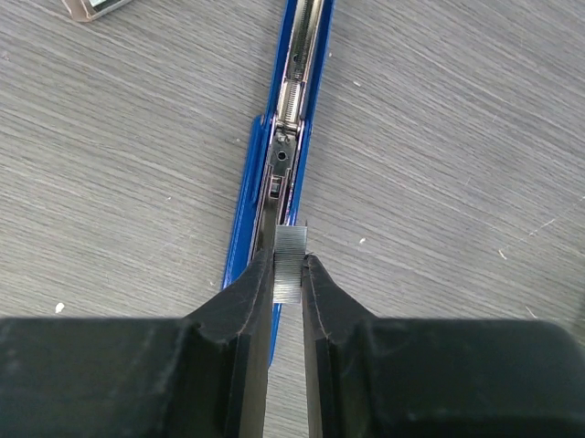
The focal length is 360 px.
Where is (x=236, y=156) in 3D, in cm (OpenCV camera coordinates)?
(-3.2, -3.4, 19.7)

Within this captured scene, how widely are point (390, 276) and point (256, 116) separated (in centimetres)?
12.3

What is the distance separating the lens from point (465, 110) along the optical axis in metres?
0.214

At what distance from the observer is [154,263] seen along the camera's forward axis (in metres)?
0.197

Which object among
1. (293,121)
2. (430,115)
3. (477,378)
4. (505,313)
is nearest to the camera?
(477,378)

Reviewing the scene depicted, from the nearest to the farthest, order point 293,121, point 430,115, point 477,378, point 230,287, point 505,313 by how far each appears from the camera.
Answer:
point 477,378
point 230,287
point 293,121
point 430,115
point 505,313

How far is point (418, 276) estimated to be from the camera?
8.71 inches

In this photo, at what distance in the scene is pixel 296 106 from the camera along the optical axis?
0.173 metres

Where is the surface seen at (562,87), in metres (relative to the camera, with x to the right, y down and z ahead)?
(0.168, -0.082, 0.221)

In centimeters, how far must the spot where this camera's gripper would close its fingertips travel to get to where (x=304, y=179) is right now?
6.9

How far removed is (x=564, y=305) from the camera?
240 mm

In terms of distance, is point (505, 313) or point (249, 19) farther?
point (505, 313)

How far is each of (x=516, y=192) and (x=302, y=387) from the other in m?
0.182

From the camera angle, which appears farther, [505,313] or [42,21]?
[505,313]

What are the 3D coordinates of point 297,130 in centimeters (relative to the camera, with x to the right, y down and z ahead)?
(0.2, -4.3, 17.4)

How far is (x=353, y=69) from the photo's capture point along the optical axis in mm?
201

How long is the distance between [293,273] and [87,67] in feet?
0.492

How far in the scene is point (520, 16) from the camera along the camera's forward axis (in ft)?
0.696

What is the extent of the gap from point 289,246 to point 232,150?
79mm

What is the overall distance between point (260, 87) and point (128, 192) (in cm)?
9.1

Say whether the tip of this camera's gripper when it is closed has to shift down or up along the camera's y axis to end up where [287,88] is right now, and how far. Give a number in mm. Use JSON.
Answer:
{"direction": "up", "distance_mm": 80}

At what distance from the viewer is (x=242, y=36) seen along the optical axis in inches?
7.51

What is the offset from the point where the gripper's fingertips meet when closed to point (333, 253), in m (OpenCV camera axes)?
(0.026, 0.002, 0.062)

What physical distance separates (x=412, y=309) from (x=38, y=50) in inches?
9.87

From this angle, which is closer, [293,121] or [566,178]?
[293,121]

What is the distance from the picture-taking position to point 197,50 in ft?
0.617

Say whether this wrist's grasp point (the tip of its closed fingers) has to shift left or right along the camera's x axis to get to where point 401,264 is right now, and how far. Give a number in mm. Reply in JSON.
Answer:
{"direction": "right", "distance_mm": 69}
